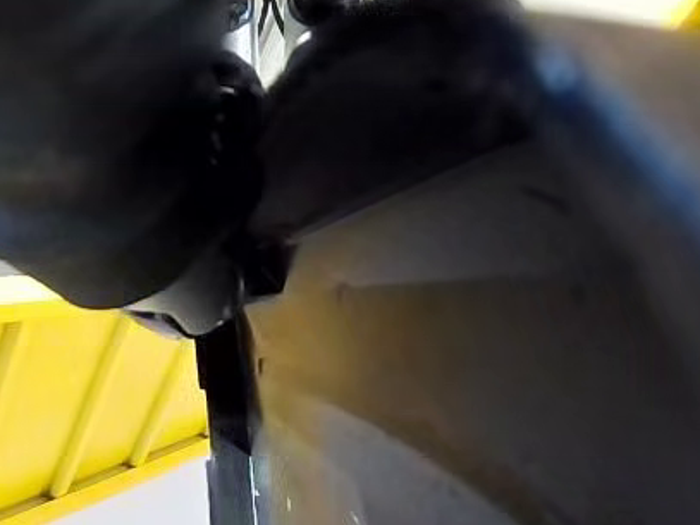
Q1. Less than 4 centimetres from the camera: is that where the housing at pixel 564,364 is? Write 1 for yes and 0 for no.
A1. 0

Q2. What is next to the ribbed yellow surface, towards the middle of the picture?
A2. A dark, narrow upright piece stands next to it.

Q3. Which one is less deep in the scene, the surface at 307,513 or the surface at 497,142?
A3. the surface at 497,142

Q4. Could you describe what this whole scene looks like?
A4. It is a blurry close-up filled mostly by dark, rounded black parts and a large shadowy grey-brown surface. A bright yellow ribbed surface shows at the lower left, with a pale area beneath it, and there is more yellow in the top right corner.

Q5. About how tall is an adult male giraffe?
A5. An adult male giraffe is usually about 5 to 5.5 metres tall.

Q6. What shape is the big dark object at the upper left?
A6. It has a rounded, bulging shape with a curved lower edge.

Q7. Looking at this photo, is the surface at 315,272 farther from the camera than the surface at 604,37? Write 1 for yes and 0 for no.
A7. 1

